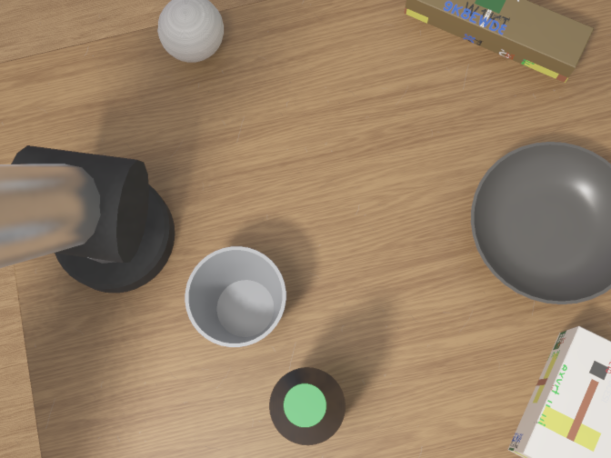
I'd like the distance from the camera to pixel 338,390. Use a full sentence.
In this image, the depth of pixel 338,390 is roughly 60.1 centimetres.
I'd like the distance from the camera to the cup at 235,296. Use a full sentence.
In this image, the depth of the cup at 235,296 is roughly 75.2 centimetres.
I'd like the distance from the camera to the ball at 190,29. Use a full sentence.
In this image, the depth of the ball at 190,29 is roughly 75.5 centimetres.
